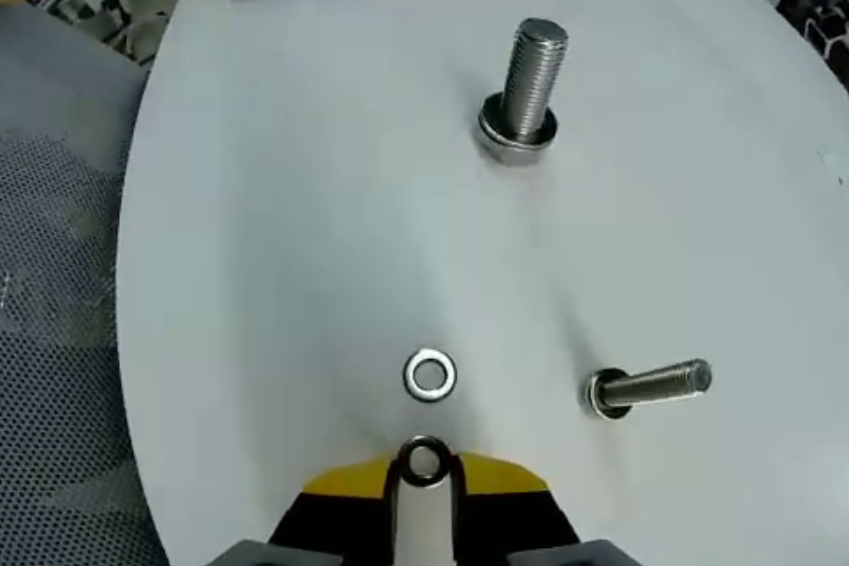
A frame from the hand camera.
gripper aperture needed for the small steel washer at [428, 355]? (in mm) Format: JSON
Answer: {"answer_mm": 18}
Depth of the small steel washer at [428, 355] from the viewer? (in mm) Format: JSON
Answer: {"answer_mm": 134}
